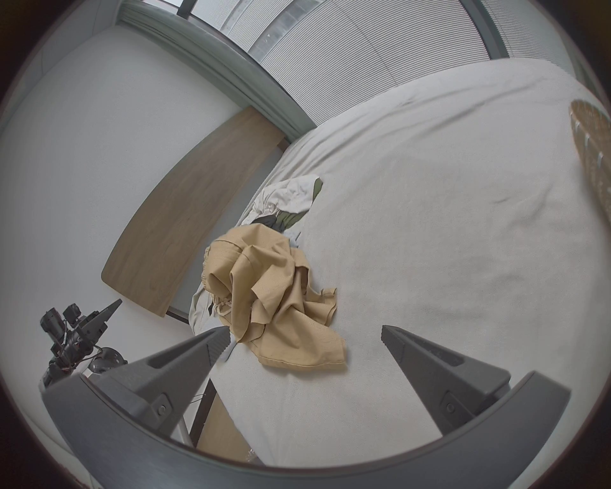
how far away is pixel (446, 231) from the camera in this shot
0.168 m, roughly.
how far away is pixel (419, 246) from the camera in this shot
0.187 m, roughly.
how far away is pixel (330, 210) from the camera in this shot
0.367 m, roughly.
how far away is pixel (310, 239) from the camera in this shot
0.357 m, roughly.
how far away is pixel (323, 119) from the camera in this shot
1.058 m, roughly.
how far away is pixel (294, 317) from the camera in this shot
0.214 m, roughly.
